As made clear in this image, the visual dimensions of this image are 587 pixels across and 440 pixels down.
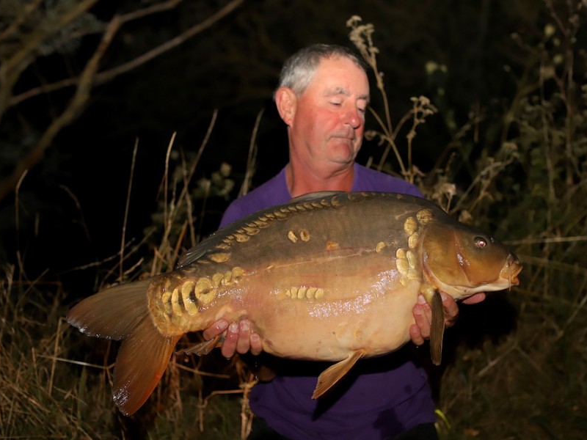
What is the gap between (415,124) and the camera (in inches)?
115

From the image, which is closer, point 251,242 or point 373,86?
point 251,242

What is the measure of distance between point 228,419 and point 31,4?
291 centimetres

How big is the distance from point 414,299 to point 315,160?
627 millimetres

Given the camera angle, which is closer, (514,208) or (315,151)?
(315,151)

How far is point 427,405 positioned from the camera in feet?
7.50

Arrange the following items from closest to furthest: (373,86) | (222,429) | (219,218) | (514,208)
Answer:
1. (222,429)
2. (514,208)
3. (219,218)
4. (373,86)

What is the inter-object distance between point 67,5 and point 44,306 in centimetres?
214

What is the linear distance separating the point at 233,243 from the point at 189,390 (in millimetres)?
1291

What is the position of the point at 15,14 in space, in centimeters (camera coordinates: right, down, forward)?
(-164, -121, 460)

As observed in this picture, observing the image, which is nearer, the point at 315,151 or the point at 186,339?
the point at 315,151

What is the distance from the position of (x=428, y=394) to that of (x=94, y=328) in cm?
103

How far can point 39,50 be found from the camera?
4853mm

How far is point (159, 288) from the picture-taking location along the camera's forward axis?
6.03ft

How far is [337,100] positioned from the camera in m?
2.29

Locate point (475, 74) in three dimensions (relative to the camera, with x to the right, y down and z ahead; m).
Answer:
(1.85, -1.48, 7.91)

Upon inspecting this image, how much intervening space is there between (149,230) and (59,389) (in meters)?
0.77

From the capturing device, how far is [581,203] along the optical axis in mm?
3644

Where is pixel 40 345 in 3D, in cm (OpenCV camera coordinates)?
(-93, 46, 286)

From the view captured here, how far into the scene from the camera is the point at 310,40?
8445 mm

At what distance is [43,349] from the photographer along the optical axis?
298 cm

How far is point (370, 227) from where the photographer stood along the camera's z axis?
1884 millimetres

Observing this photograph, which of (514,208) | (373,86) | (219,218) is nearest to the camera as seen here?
(514,208)
